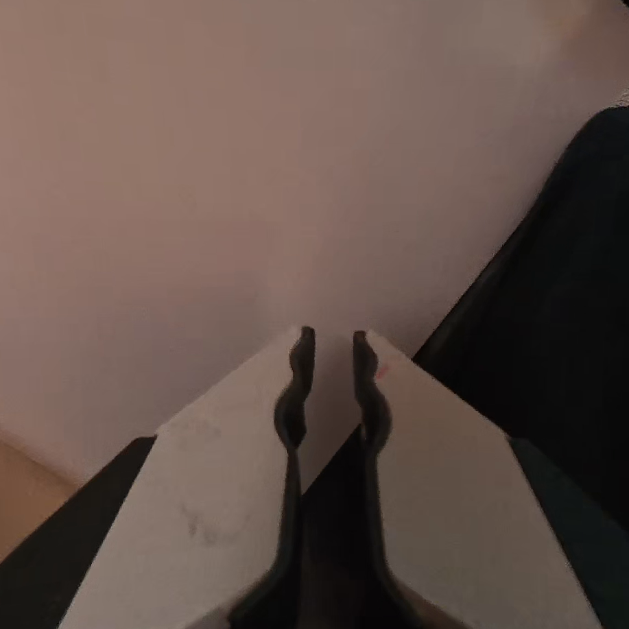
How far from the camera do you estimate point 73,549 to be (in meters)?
0.073

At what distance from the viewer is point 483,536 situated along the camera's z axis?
7.3 centimetres

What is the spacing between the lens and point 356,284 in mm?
232

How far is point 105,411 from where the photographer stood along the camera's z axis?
0.205 m

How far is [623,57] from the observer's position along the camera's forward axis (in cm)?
26.5

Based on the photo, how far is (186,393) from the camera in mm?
214

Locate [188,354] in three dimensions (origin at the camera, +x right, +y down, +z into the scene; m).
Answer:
(-0.048, 0.018, 0.213)

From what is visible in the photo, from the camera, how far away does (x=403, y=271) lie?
239 millimetres

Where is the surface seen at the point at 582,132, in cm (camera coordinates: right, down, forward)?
(12.3, -7.9, 26.0)

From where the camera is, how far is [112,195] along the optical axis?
0.200 m

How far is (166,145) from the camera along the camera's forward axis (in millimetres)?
204
